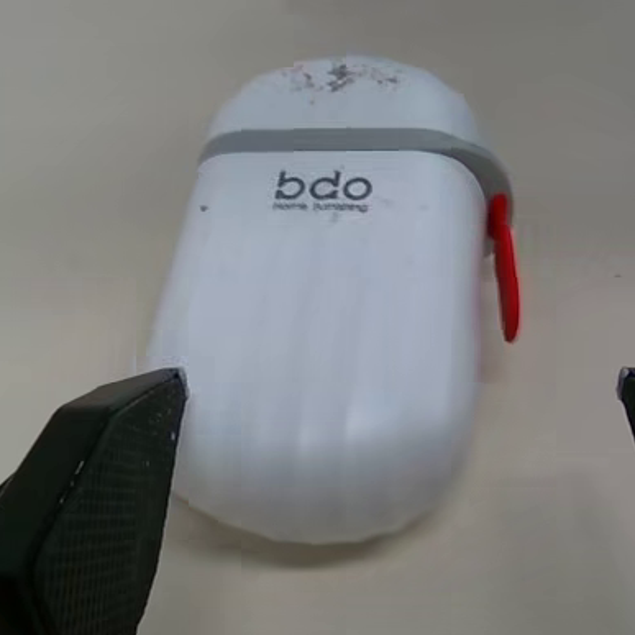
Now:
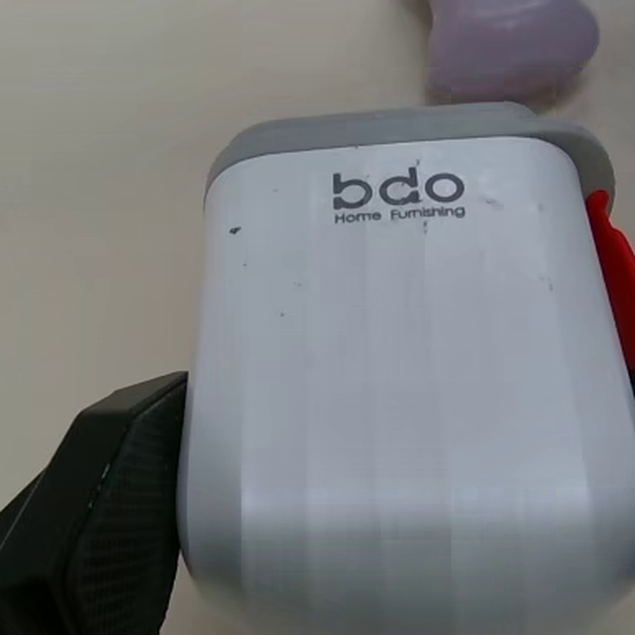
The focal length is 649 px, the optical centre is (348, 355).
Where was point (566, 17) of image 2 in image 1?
out of view
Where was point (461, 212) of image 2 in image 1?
moved
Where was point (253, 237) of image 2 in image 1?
moved
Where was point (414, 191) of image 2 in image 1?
moved
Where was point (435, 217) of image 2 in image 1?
moved
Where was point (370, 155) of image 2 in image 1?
moved
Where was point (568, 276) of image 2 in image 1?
moved
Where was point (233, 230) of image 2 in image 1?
moved
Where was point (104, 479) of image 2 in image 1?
on the gripper
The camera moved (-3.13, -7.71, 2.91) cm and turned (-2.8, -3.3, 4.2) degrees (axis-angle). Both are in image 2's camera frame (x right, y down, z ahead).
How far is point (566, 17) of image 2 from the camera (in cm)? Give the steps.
In image 1: out of view, so can't triangulate
Depth ≈ 17.8 cm
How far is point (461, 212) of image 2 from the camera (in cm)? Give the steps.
In image 1: it moved, so can't triangulate
Depth ≈ 9.5 cm
